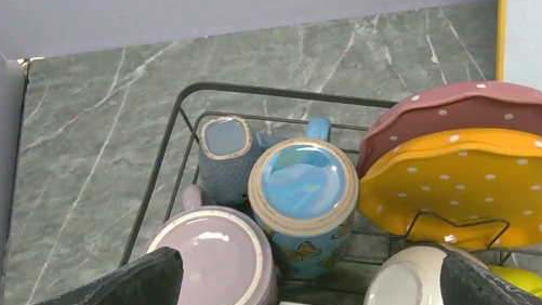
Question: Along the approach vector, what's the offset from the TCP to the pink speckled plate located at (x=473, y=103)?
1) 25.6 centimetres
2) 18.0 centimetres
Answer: 2)

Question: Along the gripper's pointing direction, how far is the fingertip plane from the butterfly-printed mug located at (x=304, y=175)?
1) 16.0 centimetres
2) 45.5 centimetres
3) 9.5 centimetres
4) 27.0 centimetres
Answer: 1)

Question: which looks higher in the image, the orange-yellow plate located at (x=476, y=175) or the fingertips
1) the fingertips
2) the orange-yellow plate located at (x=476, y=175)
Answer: 2)

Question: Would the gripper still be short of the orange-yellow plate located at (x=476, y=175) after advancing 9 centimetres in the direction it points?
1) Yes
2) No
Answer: 1)

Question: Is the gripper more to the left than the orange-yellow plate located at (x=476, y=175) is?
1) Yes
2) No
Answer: 1)

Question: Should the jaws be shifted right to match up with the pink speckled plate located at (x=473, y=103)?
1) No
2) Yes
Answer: 2)

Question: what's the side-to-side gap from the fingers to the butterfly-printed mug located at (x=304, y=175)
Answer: left: 1.3 centimetres

